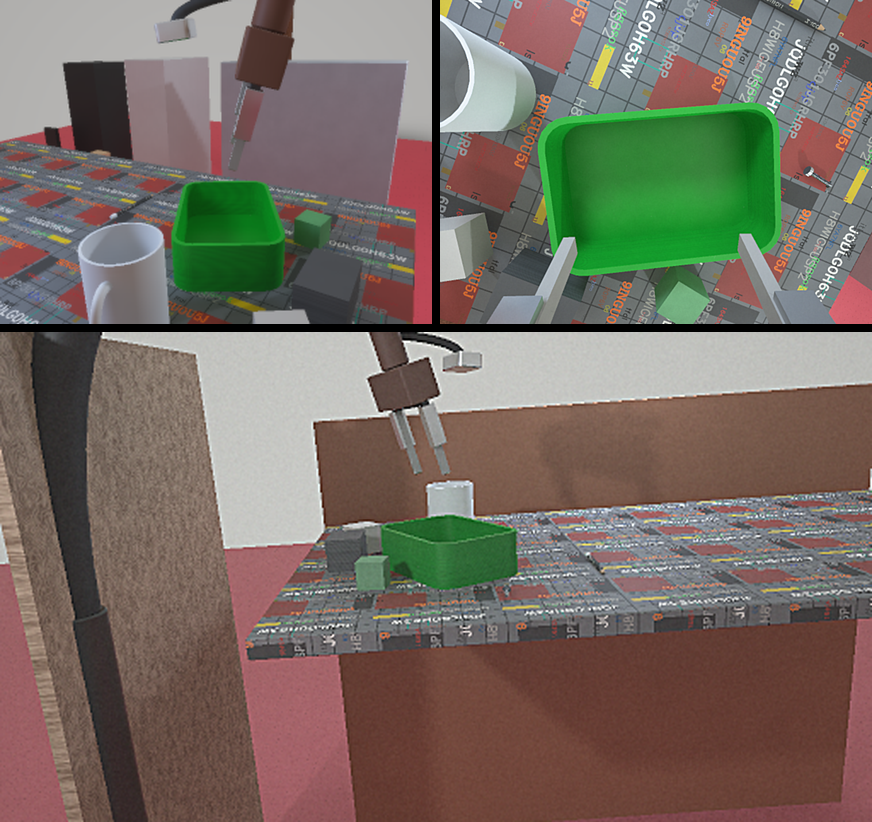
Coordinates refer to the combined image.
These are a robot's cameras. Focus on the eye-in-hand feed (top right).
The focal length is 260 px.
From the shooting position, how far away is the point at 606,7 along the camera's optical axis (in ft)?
0.949

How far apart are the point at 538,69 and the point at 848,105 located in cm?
36.6

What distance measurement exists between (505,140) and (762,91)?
0.989ft

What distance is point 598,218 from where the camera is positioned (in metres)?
0.315

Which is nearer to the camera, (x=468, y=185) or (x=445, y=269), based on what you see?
(x=445, y=269)

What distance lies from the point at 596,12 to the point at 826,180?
0.333 m

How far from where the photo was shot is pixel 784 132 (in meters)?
0.320

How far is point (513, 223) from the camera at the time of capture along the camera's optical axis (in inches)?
12.28

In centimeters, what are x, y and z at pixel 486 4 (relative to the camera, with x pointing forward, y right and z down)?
(28.1, -17.9, -16.7)

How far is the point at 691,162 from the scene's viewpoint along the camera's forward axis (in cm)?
31.4

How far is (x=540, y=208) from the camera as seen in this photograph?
31.2 cm

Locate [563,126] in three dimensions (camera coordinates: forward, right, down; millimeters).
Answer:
(257, -89, -34)

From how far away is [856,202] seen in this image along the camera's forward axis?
1.110ft

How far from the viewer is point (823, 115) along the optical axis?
1.053 ft

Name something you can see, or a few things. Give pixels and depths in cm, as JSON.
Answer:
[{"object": "bin", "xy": [661, 185], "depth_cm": 31.5}, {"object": "mug", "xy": [489, 87], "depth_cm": 20.5}, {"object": "cube", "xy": [680, 296], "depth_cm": 29.1}, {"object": "pencil", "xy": [796, 14], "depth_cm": 29.7}, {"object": "bolt", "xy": [810, 172], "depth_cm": 31.7}, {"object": "block", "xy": [528, 282], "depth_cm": 26.6}]

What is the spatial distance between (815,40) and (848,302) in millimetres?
1514

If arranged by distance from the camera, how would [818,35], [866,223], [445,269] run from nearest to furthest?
1. [445,269]
2. [818,35]
3. [866,223]

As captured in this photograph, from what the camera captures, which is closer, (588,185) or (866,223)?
(588,185)
